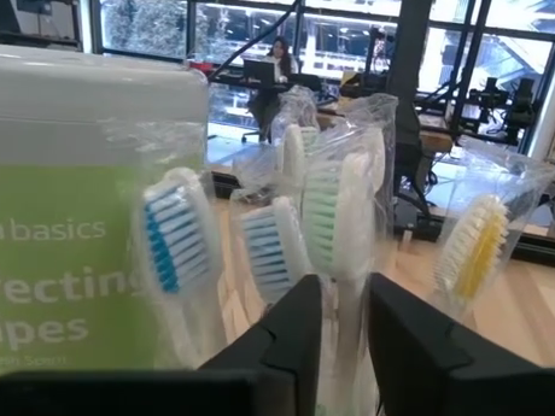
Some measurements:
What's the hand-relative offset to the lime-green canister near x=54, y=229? 9.3 cm left, then 1.0 cm up, then 2.0 cm forward
